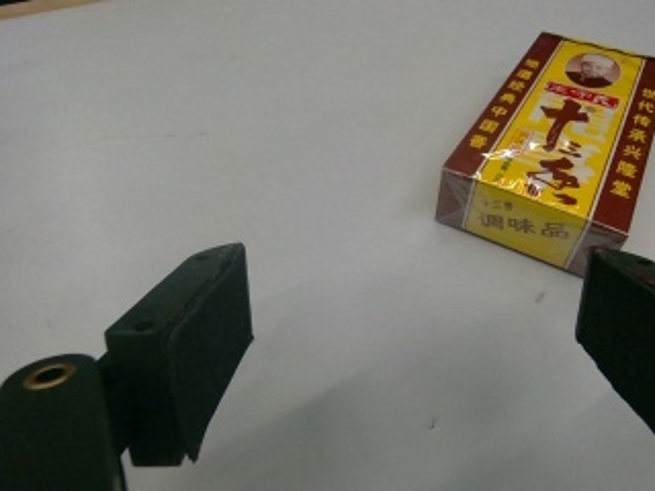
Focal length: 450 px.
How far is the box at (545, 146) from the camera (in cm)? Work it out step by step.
Real size ≈ 5.7 cm
Edges: (473, 127), (643, 173)
Apparent size = √((643 − 473)² + (173 − 127)²) = 176 px
Depth = focal length × real size ÷ apparent size = 450 × 5.7 ÷ 176 = 14.6 cm
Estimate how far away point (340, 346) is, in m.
0.128
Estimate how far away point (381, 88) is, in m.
0.219
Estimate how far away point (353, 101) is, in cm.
21.2
